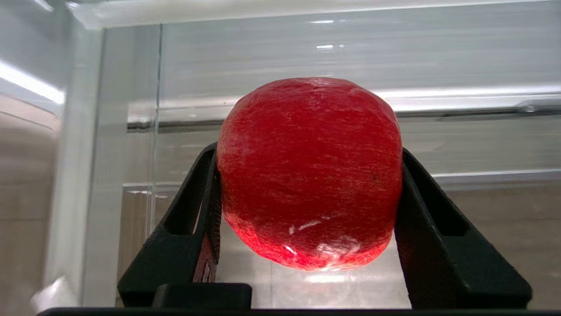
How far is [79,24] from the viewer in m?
0.211

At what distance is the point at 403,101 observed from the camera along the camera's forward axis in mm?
275

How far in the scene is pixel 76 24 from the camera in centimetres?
21.0

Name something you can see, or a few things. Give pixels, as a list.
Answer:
- apple [309, 171]

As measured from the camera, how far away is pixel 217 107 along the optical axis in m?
0.295

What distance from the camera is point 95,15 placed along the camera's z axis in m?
0.204

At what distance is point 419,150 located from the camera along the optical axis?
292mm
